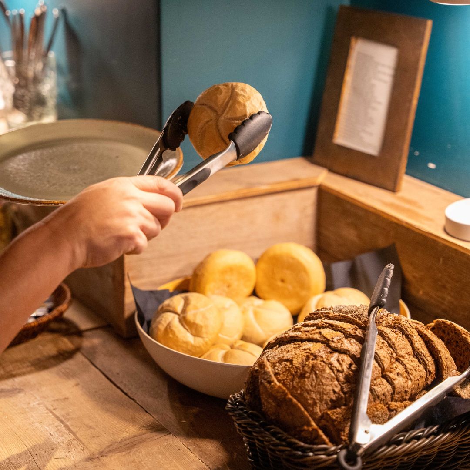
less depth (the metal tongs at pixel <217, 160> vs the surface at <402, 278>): The metal tongs at pixel <217, 160>.
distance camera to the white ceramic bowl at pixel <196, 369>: 1086 mm.
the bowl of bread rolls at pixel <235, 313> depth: 1164 mm.
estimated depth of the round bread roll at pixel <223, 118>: 952 mm.
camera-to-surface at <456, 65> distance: 1292 mm.
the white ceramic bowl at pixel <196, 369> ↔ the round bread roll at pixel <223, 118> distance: 321 mm.
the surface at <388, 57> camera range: 1324 mm.
